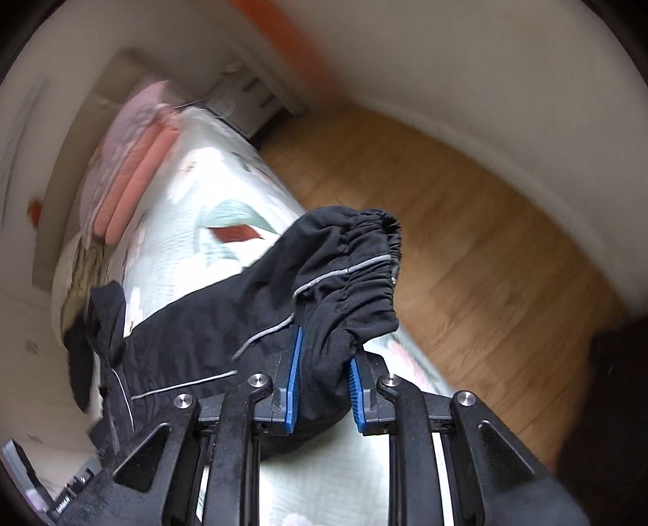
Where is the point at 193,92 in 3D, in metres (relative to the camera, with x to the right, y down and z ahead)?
(-0.637, -0.901, 0.880)

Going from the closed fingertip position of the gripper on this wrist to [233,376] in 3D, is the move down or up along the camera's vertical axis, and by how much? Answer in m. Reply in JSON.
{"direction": "down", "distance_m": 0.055}

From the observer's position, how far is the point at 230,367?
19.9 centimetres

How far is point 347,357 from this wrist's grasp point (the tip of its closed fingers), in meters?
0.037

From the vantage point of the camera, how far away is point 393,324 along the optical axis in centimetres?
10.2

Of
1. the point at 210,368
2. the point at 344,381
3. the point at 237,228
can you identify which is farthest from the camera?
the point at 237,228

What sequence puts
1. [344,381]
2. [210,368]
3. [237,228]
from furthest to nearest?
[237,228] → [210,368] → [344,381]

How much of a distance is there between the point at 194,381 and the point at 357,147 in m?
0.862

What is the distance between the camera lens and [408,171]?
26.62 inches

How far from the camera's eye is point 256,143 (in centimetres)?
113.6

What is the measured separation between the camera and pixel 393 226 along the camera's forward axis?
0.403 ft

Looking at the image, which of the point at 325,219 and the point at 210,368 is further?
the point at 210,368

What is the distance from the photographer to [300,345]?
4.04 inches

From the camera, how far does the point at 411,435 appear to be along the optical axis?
5.0 centimetres

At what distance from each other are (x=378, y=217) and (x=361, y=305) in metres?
0.048

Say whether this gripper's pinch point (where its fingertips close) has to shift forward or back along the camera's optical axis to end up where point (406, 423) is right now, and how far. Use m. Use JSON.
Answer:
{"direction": "back", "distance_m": 0.075}

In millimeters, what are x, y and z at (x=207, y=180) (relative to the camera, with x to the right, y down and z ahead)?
(-222, -180, 429)

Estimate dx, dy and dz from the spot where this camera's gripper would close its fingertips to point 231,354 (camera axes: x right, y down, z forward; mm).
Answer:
(-79, 36, 70)

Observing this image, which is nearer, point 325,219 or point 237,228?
point 325,219

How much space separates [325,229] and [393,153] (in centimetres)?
73.6

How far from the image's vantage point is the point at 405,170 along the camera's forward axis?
68.1cm

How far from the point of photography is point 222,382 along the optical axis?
20.1 cm

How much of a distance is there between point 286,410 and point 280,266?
0.102 metres

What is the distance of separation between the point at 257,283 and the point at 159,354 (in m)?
0.223

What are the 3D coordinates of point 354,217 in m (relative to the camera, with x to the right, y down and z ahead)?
(0.017, -0.028, 0.127)

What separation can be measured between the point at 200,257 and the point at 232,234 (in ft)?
0.213

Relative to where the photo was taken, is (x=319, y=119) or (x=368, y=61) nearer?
(x=368, y=61)
